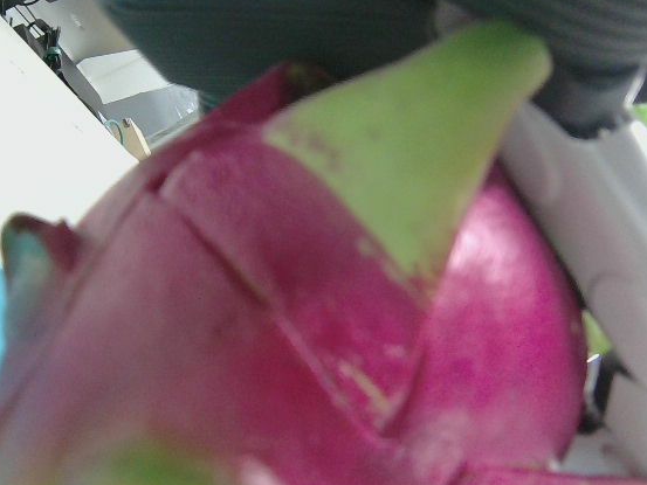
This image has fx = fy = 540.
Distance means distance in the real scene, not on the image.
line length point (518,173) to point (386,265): 27 millimeters
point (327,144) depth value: 74 millimeters
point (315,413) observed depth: 70 millimeters
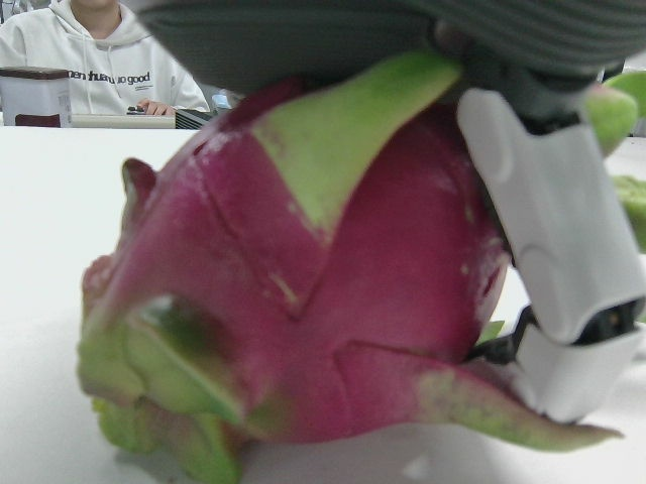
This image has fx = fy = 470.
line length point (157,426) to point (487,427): 71 millimeters
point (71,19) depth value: 1302 millimeters
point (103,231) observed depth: 261 millimeters
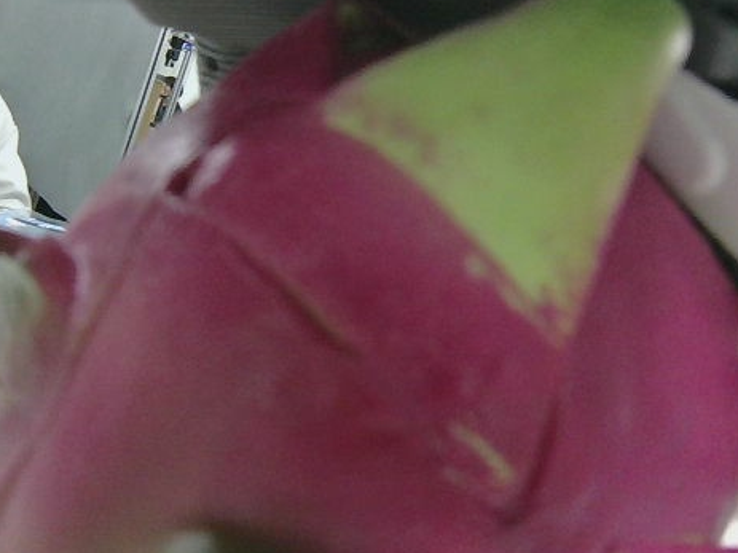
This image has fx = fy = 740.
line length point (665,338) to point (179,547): 56 millimeters
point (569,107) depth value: 73 millimeters
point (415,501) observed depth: 72 millimeters
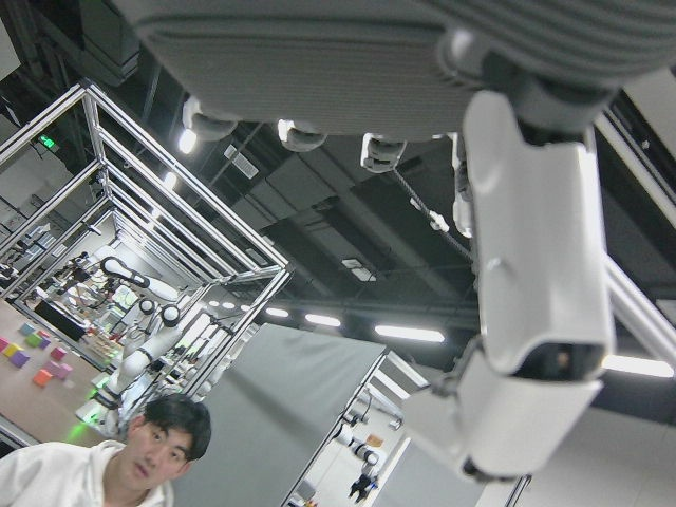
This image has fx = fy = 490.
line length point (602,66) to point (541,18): 13 millimeters
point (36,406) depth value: 2190 millimeters
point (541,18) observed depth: 69 millimeters
